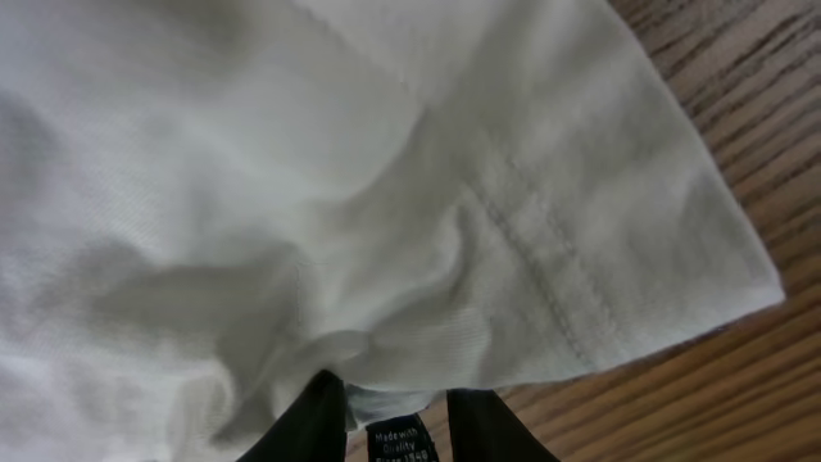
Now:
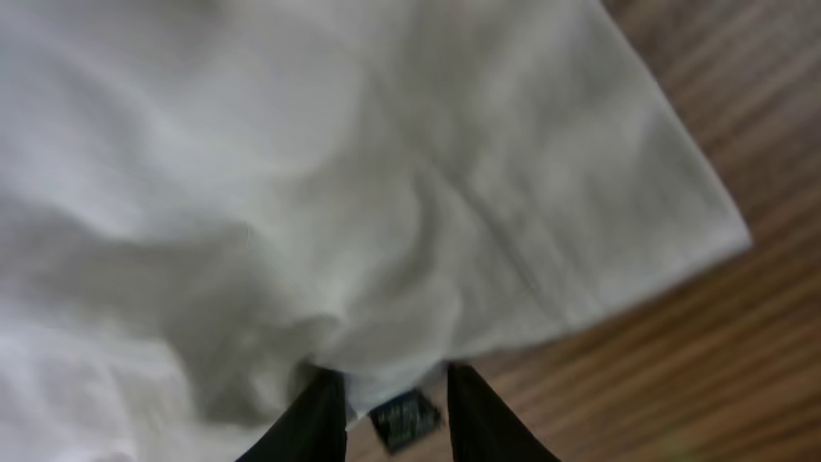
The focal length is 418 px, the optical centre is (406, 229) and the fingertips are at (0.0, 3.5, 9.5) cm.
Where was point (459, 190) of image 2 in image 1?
[502, 229]
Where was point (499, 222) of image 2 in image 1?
[538, 264]
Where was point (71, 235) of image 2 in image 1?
[122, 261]
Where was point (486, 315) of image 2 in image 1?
[515, 351]
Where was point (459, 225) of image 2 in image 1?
[498, 262]
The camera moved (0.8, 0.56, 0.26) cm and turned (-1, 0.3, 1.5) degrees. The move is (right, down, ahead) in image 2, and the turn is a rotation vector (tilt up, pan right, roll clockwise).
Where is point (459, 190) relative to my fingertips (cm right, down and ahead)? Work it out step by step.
Same point in image 1: (502, 229)
Lens distortion: small
Without the rotation = (502, 229) rotated by (1, -0.3, -1.5) degrees = (500, 219)
Disparity in x = 500 - 459 = 41 px
Pixels from centre = 500 - 406 = 94 px
Depth = (focal length * move right - pixels from centre * move ahead) / disparity = (418 * 0.8 - 94 * 0.26) / 41 = (334.4 - 24.44) / 41 = 309.96 / 41 = 7.6 cm
Right of the camera = (x - centre x) * depth / focal length = (459 - 406) * 7.6 / 418 = 1.0 cm
Down from the camera = (y - centre y) * depth / focal length = (190 - 229) * 7.6 / 418 = -0.7 cm
Offset = (right, down, depth) - fingertips = (1.0, -0.7, 7.6) - (0.0, 3.5, 9.5) = (1.0, -4.2, -1.9) cm
Between the fingers? no
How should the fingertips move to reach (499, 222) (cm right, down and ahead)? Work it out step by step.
Same point in image 1: (538, 264)
Lens distortion: small
Without the rotation = (538, 264) rotated by (1, -0.3, -1.5) degrees = (536, 253)
Disparity in x = 536 - 499 = 37 px
Pixels from centre = 536 - 406 = 130 px
Depth = (focal length * move right - pixels from centre * move ahead) / disparity = (418 * 0.8 - 130 * 0.26) / 37 = (334.4 - 33.8) / 37 = 300.6 / 37 = 8.1 cm
Right of the camera = (x - centre x) * depth / focal length = (499 - 406) * 8.1 / 418 = 1.8 cm
Down from the camera = (y - centre y) * depth / focal length = (222 - 229) * 8.1 / 418 = -0.1 cm
Offset = (right, down, depth) - fingertips = (1.8, -0.1, 8.1) - (0.0, 3.5, 9.5) = (1.8, -3.6, -1.4) cm
Between the fingers? no
